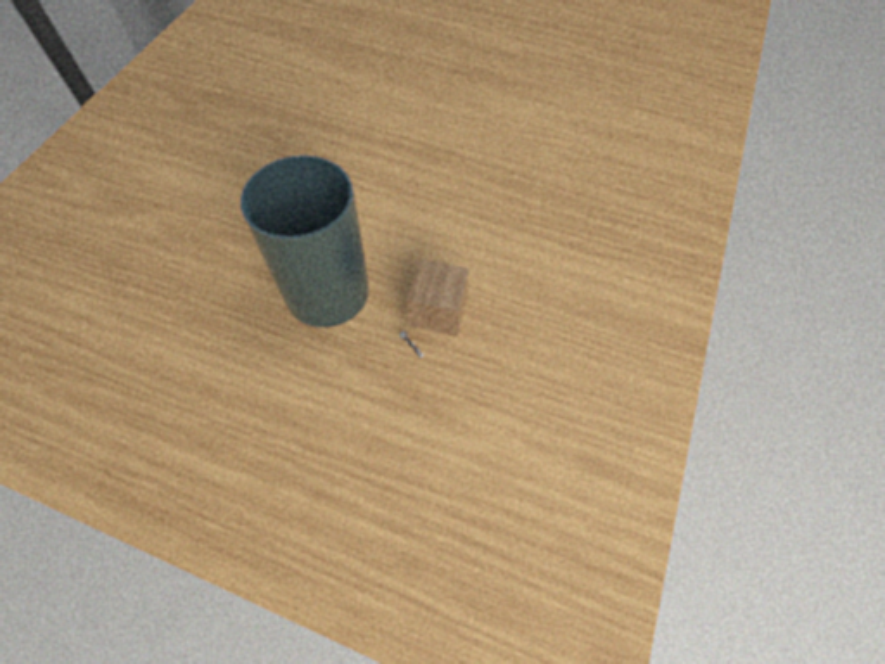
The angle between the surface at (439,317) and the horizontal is 90°.
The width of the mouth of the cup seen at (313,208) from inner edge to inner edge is 9.2 cm.
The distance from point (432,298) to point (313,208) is 15.2 cm.
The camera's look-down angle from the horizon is 60°.
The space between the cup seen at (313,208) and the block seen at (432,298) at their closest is 5.1 cm.
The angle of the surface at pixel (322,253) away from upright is 1°.
